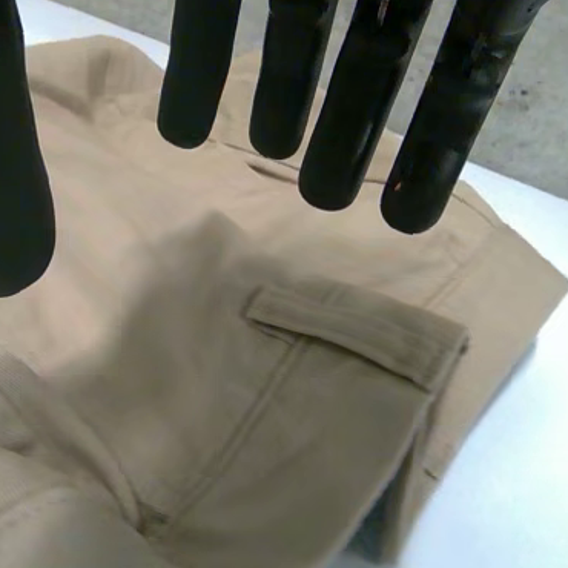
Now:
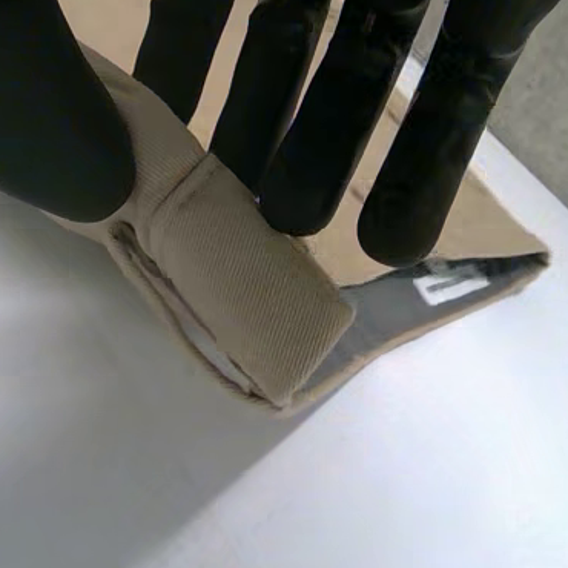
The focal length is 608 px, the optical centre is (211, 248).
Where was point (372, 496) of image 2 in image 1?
[462, 540]
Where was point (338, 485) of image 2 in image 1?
[422, 545]
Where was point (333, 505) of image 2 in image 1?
out of view
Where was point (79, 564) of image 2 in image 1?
out of view
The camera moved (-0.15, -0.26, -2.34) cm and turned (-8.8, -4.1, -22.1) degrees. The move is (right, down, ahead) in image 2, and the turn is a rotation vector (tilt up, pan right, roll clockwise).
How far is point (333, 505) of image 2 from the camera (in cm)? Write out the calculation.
Match in image 1: out of view, so can't triangulate
Depth by eye ~ 20.1 cm
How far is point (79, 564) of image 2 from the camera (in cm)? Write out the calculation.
Match in image 1: out of view, so can't triangulate
Depth by eye ~ 15.0 cm
